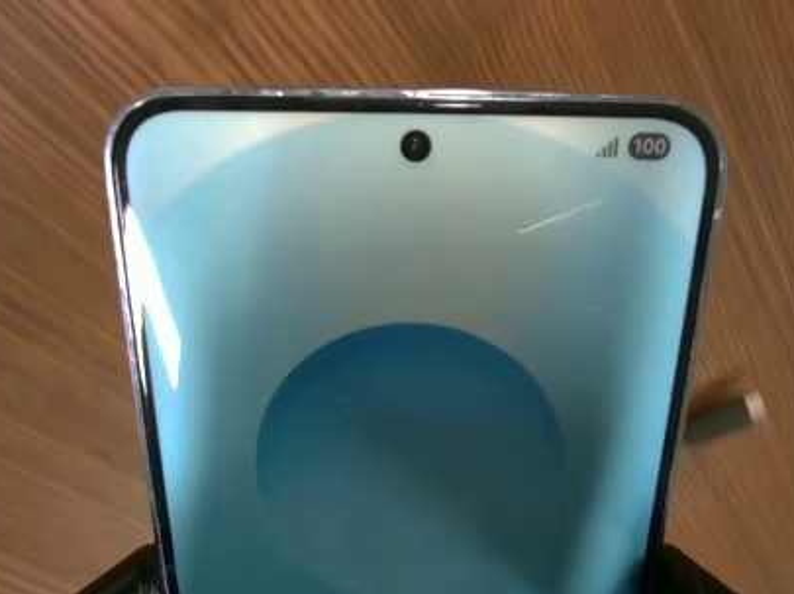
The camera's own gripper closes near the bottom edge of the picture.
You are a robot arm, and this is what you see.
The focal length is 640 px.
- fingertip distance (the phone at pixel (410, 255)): 2.0 inches
